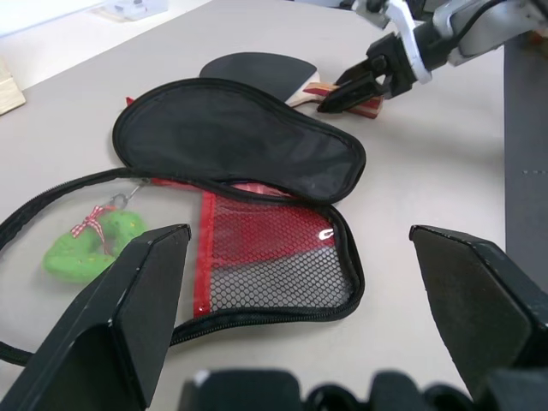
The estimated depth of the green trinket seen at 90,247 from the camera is 9.9 inches.
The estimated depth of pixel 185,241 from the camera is 4.1 inches.
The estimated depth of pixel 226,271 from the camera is 9.4 inches.
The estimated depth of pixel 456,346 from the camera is 3.1 inches.
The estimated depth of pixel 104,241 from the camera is 10.1 inches.
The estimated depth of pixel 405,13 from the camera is 13.1 inches.
